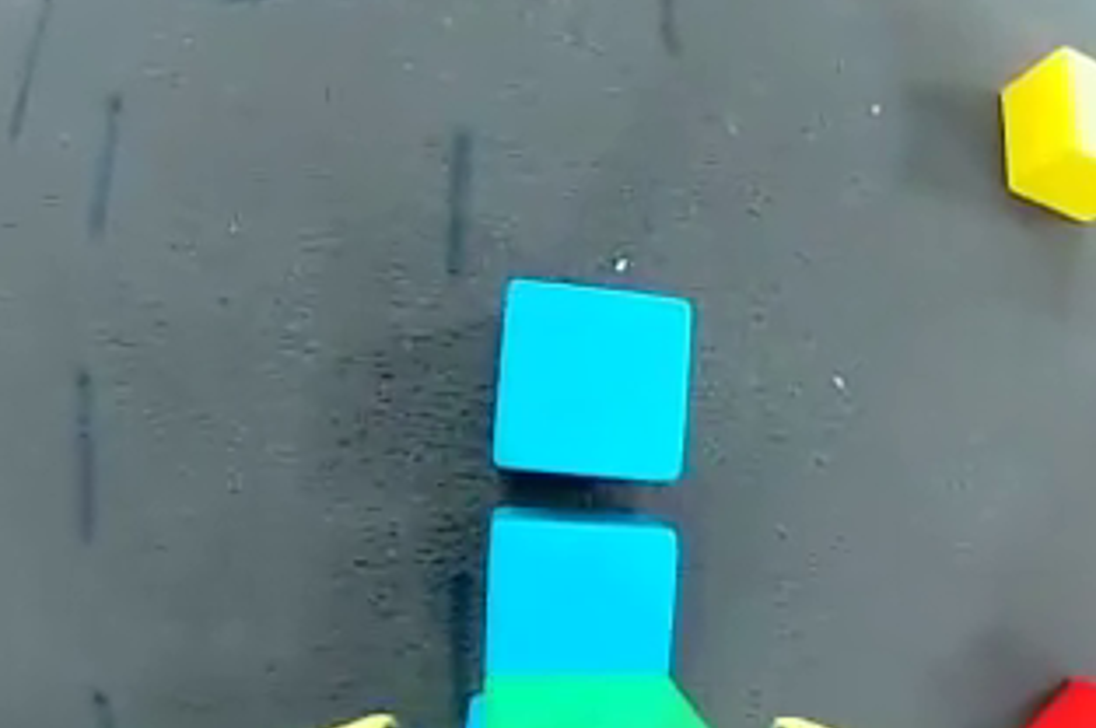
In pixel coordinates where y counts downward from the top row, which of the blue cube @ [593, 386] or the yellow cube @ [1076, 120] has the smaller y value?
the yellow cube
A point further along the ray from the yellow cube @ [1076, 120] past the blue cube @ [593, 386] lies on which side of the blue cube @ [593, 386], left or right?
left
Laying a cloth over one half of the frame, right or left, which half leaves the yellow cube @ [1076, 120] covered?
right
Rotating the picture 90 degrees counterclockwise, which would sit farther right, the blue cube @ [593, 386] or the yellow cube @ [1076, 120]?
the blue cube
